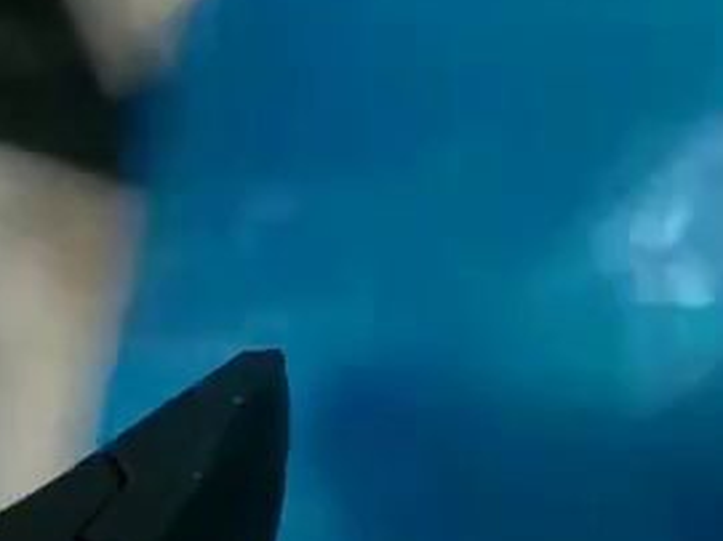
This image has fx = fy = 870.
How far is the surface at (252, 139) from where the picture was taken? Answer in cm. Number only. 14.0
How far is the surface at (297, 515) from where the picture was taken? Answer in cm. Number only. 12.3
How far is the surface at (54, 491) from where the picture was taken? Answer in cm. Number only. 7.0
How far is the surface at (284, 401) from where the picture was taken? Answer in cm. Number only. 10.0
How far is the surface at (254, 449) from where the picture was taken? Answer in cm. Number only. 8.9
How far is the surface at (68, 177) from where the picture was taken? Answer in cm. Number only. 17.7
